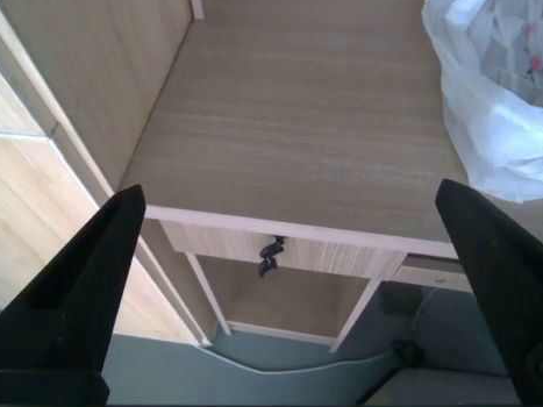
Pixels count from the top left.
* **the spot at pixel (191, 156) camera range (centimetres):** 42.1
* **far object the bag at pixel (533, 90) vs the spot at pixel (258, 377):** spot at pixel (258, 377)
* **the bag at pixel (533, 90) → the spot at pixel (191, 156) length (centimetres):** 41.2
* **the spot at pixel (108, 49) distance from viewpoint (centimetres):** 34.9
